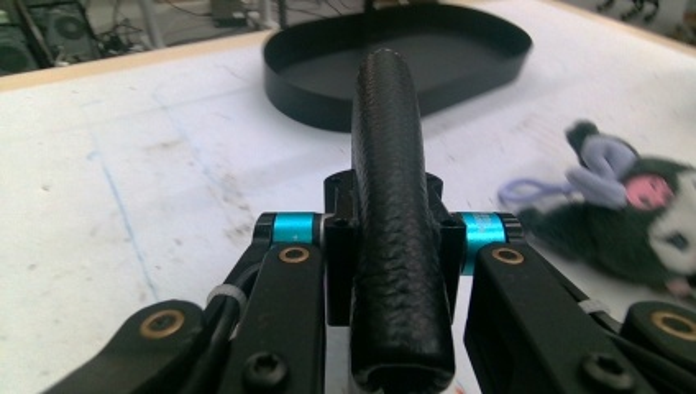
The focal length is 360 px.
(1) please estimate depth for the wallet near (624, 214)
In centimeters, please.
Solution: That's 18.3 centimeters.
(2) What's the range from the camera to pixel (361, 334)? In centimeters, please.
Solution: 7.0 centimeters.
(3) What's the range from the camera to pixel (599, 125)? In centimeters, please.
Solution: About 32.4 centimeters from the camera.
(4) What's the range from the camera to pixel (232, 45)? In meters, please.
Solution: It's about 0.380 meters away.
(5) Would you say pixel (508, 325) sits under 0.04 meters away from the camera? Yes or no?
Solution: no
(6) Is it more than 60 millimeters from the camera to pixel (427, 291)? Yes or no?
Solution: yes
